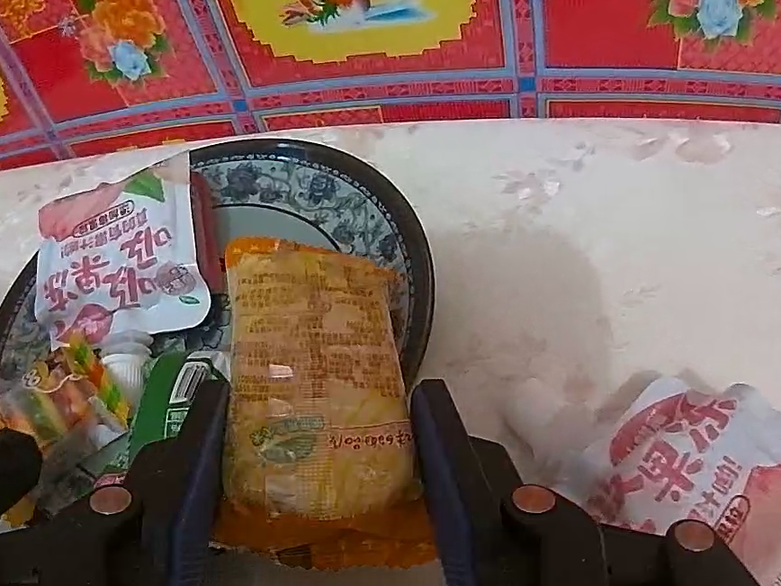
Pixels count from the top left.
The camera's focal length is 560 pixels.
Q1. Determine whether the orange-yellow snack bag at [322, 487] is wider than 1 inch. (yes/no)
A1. yes

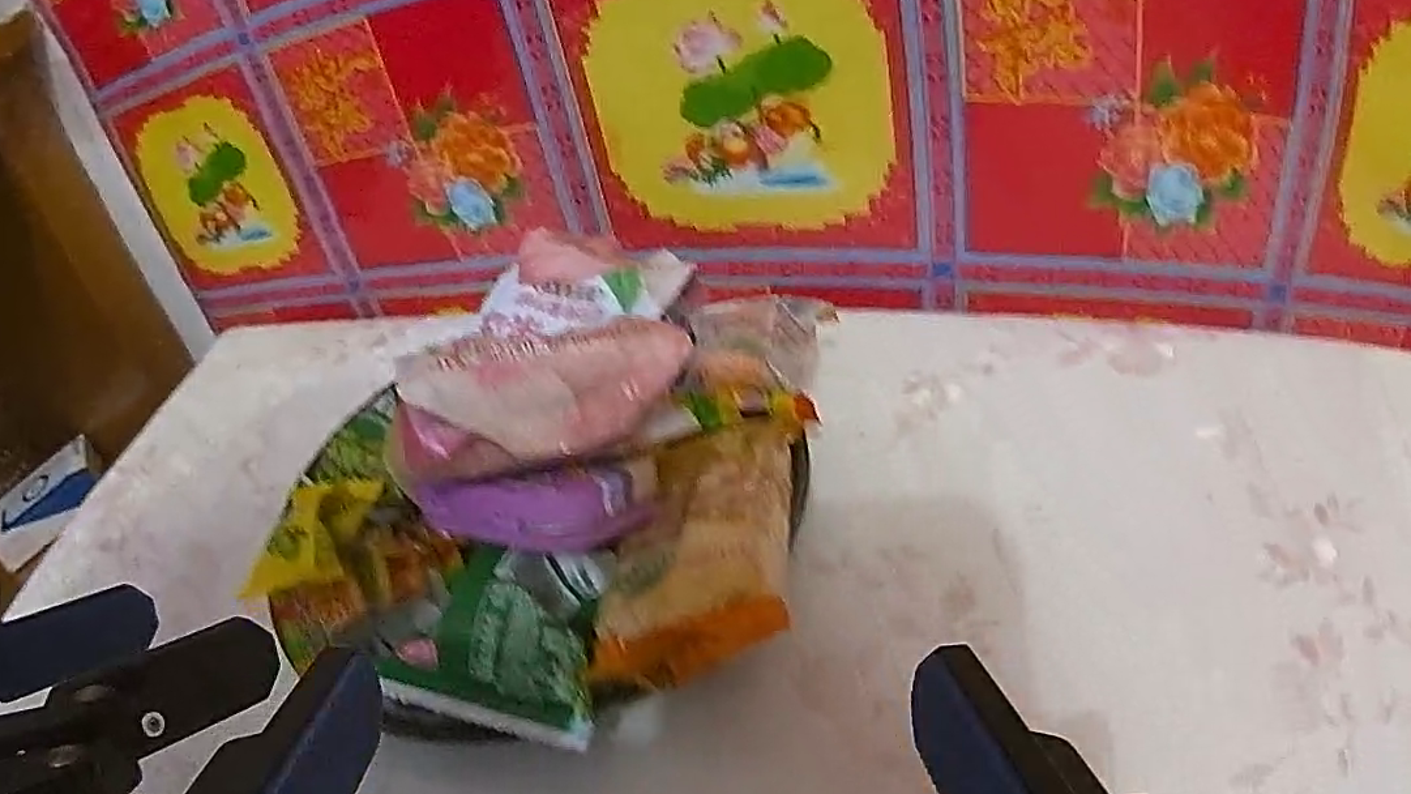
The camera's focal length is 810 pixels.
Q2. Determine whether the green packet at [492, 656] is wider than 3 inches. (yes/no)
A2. no

